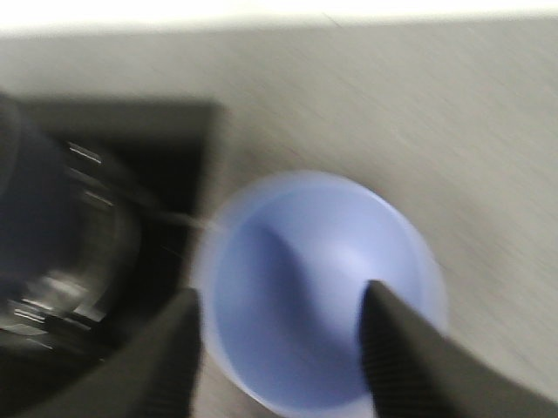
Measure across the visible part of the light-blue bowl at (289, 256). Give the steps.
Actual size ≈ 14.7 cm
Edge pixels: (236, 383), (389, 205)
Apparent size = √((389 − 236)² + (383 − 205)²) = 235 px
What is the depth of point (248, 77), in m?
0.46
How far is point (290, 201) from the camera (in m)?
0.31
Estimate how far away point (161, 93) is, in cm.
47.7
